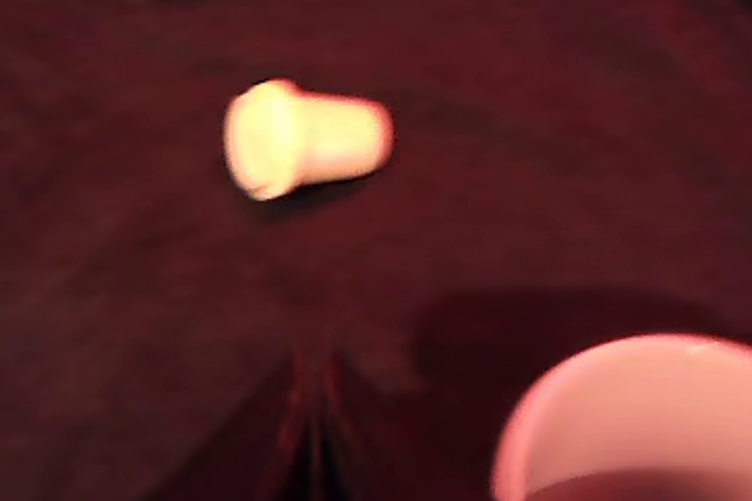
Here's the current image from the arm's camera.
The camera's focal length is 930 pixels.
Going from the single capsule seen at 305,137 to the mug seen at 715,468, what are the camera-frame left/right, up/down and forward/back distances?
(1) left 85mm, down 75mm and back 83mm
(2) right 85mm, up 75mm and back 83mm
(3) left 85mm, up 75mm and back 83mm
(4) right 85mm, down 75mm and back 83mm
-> (4) right 85mm, down 75mm and back 83mm
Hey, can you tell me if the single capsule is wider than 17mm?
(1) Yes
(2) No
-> (1) Yes
